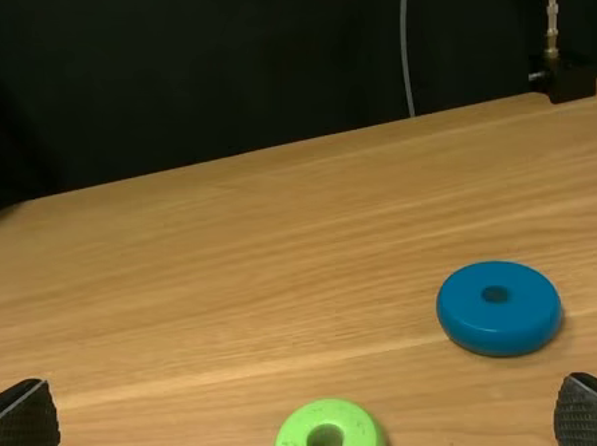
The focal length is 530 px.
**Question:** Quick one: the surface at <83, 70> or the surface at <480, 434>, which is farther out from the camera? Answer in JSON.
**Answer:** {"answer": "surface at <83, 70>"}

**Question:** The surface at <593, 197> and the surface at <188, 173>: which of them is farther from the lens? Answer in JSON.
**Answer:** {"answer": "surface at <188, 173>"}

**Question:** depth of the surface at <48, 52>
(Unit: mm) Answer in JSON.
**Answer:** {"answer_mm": 647}

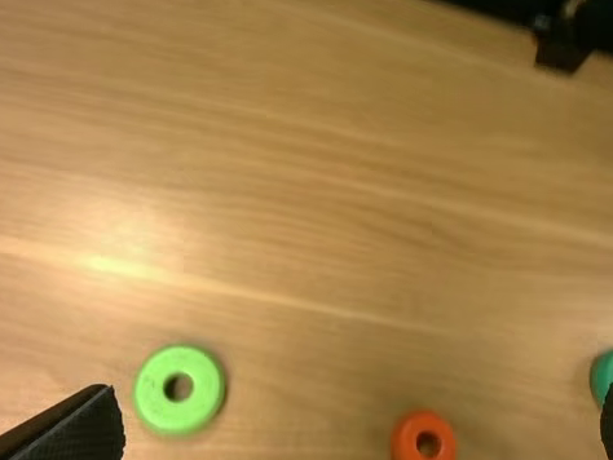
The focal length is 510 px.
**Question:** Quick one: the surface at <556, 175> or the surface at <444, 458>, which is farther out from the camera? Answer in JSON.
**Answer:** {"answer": "surface at <556, 175>"}

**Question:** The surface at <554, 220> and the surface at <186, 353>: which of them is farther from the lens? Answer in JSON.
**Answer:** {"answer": "surface at <554, 220>"}

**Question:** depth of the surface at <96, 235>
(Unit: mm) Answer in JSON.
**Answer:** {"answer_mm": 354}

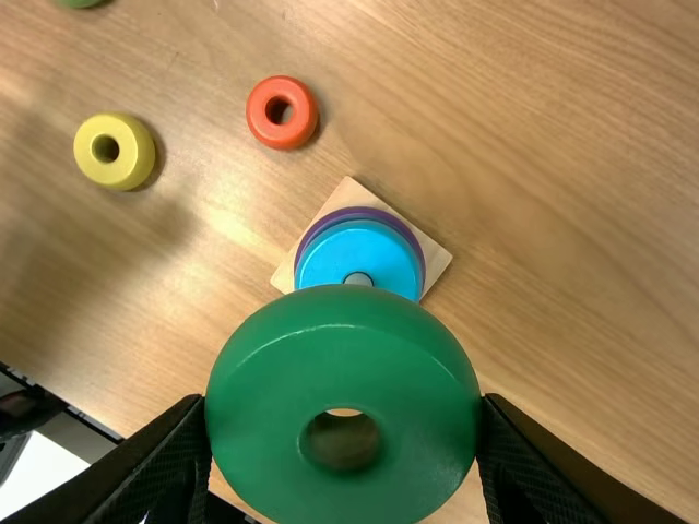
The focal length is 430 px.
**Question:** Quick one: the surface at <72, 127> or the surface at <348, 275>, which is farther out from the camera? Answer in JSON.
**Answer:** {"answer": "surface at <72, 127>"}

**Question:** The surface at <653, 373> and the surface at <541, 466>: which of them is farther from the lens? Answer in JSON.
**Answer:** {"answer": "surface at <653, 373>"}

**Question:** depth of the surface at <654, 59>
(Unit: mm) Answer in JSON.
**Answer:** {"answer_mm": 254}

